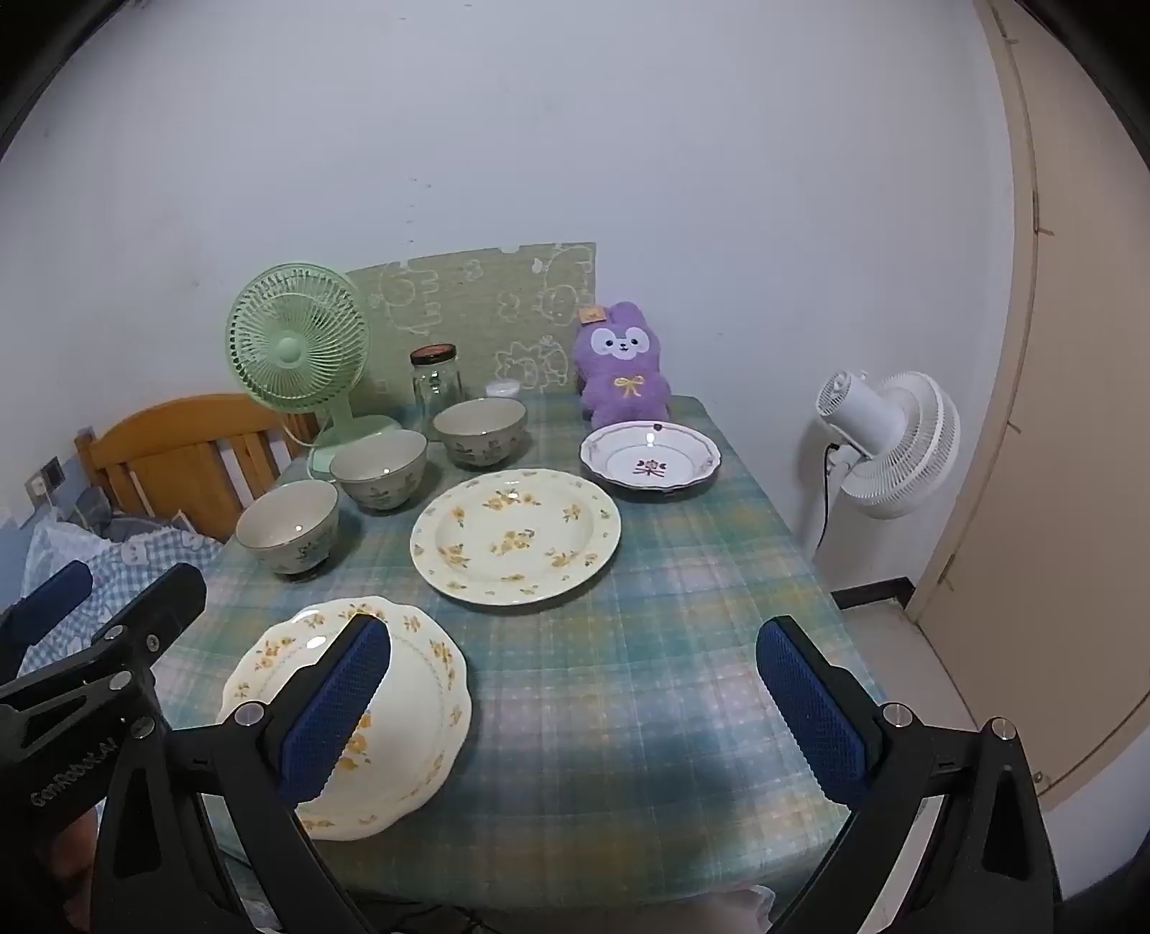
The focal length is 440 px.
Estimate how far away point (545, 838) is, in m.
0.211
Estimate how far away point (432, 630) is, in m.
0.318
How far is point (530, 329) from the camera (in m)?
0.718
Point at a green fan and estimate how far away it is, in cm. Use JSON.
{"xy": [297, 325], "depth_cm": 45.1}
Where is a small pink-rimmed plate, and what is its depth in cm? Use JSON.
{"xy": [637, 455], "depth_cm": 58.7}
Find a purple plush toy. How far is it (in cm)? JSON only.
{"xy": [617, 351], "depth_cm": 63.9}
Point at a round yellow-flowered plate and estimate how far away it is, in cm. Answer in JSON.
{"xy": [509, 537], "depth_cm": 45.6}
